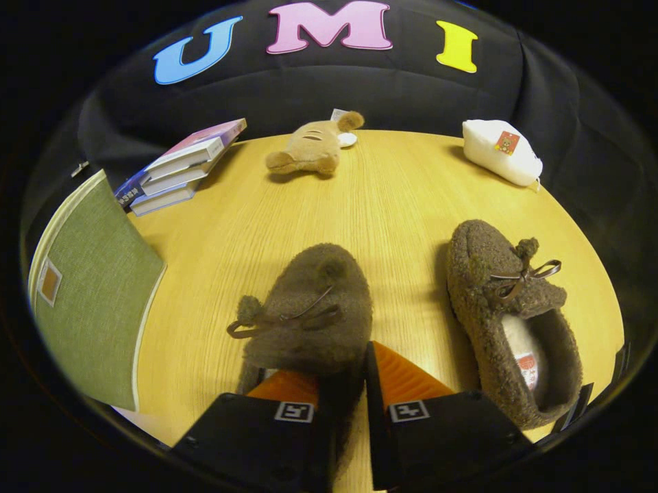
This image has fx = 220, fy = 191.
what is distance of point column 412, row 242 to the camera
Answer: The camera is 0.244 meters from point column 412, row 242.
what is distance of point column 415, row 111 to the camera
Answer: The camera is 0.552 meters from point column 415, row 111.
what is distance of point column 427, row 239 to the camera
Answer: The camera is 0.245 meters from point column 427, row 239.
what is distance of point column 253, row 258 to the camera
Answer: The camera is 0.245 meters from point column 253, row 258.
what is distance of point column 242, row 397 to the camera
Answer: The camera is 0.065 meters from point column 242, row 397.
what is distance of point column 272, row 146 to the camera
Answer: The camera is 0.518 meters from point column 272, row 146.
